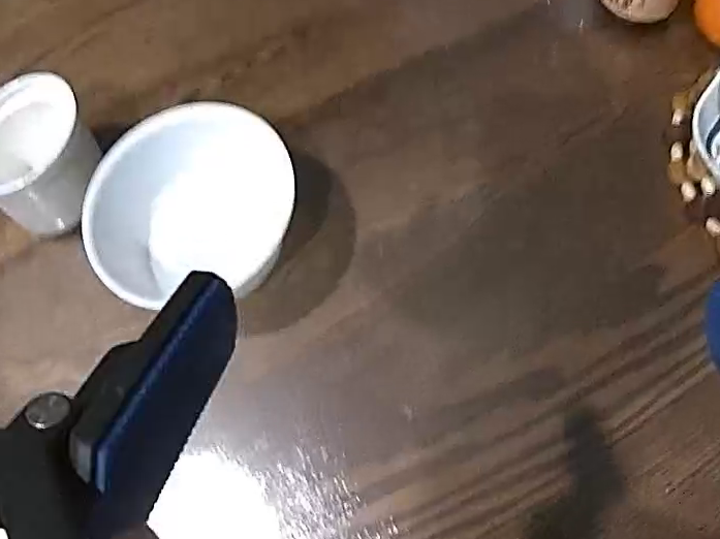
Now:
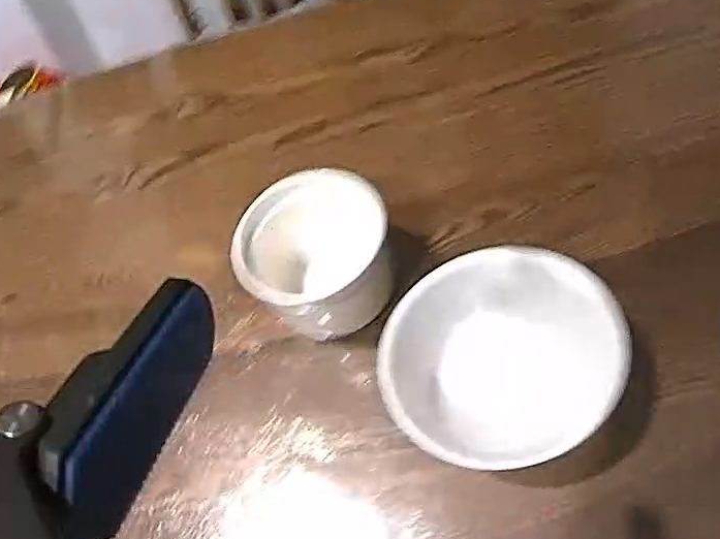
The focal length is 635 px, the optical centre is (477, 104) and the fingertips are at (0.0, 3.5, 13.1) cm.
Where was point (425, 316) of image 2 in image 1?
[118, 183]
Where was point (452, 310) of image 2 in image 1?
[142, 171]
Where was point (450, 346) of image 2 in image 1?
[153, 212]
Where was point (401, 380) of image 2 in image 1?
[101, 242]
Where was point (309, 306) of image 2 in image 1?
[19, 193]
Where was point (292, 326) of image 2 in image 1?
[23, 228]
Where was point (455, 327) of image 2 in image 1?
[146, 187]
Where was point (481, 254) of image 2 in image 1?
[164, 116]
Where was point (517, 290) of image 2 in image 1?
[194, 141]
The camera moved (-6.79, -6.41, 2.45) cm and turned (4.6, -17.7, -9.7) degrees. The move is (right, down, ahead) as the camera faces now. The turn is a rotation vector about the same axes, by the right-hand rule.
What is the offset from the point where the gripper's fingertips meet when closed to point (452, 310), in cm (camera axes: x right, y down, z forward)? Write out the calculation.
Same point in image 1: (142, 171)
Lens distortion: large, but it has little effect on this depth
Without the rotation = (142, 171) rotated by (-4.6, 17.7, 9.7) degrees = (352, 177)
Parallax in y = 177 - 310 = -133 px
Pixels from centre = 177 - 104 = 73 px
Depth = (focal length × move down - pixels from centre × move ahead) / parallax = (635 × (-6.41) - 73 × 2.45) / (-133) = (-4070.35 - 178.85) / (-133) = -4249.2 / (-133) = 31.9 cm
Right of the camera ≈ -1.3 cm
Down from the camera ≈ 10.8 cm
From the fingertips = (right, down, depth) - fingertips = (-1.3, 10.8, 31.9) - (0.0, 3.5, 13.1) = (-1.3, 7.3, 18.8) cm
Between the fingers? no
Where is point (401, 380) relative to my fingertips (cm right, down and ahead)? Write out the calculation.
Same point in image 1: (101, 242)
Lens distortion: too large to triangulate
Depth by eye ≈ 28.4 cm
Right of the camera ≈ -3.7 cm
Down from the camera ≈ 13.3 cm
From the fingertips = (right, down, depth) - fingertips = (-3.7, 13.3, 28.4) - (0.0, 3.5, 13.1) = (-3.7, 9.8, 15.3) cm
Between the fingers? no
